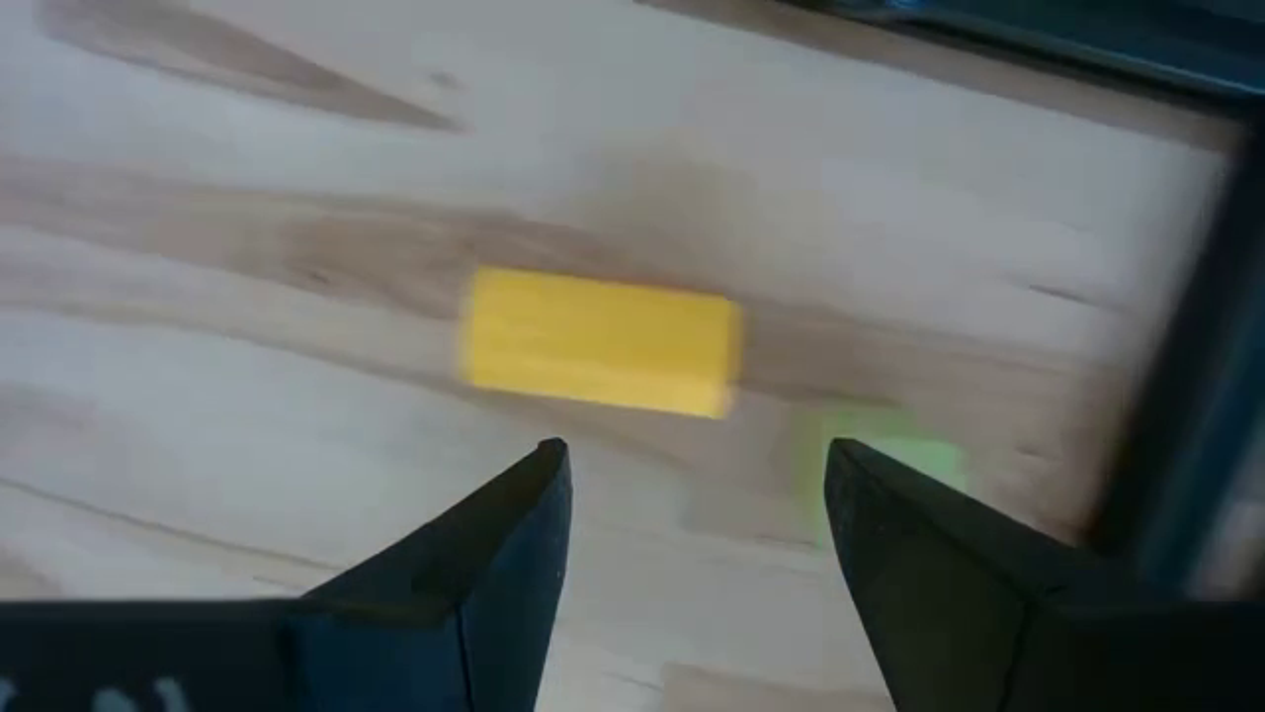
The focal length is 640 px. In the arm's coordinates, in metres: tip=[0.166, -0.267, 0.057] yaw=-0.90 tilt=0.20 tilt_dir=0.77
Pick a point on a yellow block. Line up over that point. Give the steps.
Yellow block: pixel (601, 341)
Spot straight below the gripper: (688, 417)
Offset right in the image ≈ -0.019 m
Offset up in the image ≈ 0.018 m
Image right, in the arm's axes = (cos(yaw), sin(yaw)) = (cos(-0.90), sin(-0.90)) = (0.622, -0.783)
Image up, in the arm's axes = (-sin(yaw), cos(yaw)) = (0.783, 0.622)
Move = offset right × image right + offset up × image up = -0.019 × (0.622, -0.783) + 0.018 × (0.783, 0.622) = (0.002, 0.026) m
New position = tip + move = (0.166, -0.267) + (0.002, 0.026) = (0.168, -0.241) m
Distance to move = √(0.002² + 0.026²) = 0.026 m
Lined up to begin with (within 0.02 m)? 0.026 ≥ 0.02, so no
